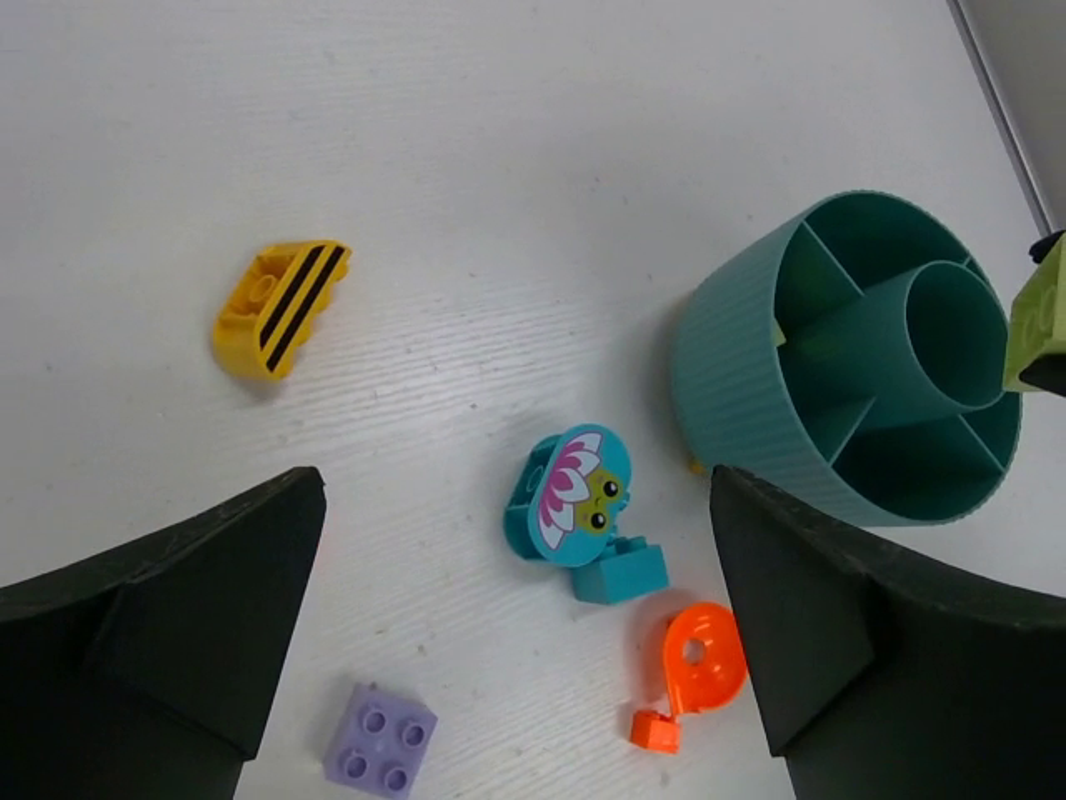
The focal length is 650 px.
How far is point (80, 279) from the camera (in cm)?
25.0
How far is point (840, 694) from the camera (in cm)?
8.7
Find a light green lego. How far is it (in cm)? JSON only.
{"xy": [1038, 312], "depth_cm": 18.6}
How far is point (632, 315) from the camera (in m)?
0.343
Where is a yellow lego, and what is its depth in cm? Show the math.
Pixel: (264, 320)
Edges: (235, 376), (313, 241)
Size in the image = √((313 − 235)² + (376 − 241)²) = 156 px
Actual size ≈ 6.1 cm
Depth = focal length × actual size / size in the image = 650 × 6.1 / 156 = 25.4 cm
